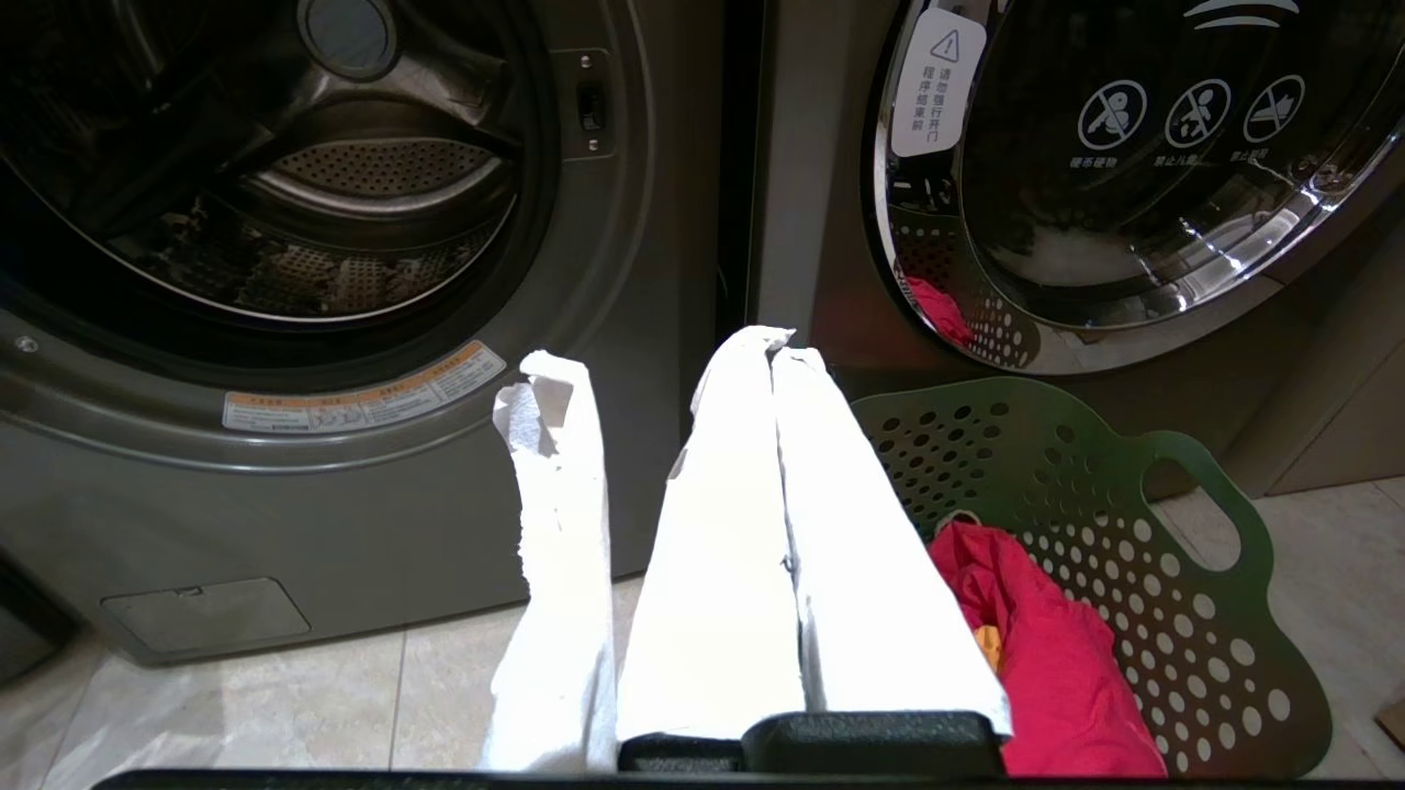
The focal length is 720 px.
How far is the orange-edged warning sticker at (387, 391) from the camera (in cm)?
61.0
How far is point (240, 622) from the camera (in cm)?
75.6
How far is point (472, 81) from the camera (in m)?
0.98
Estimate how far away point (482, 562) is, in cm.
77.8
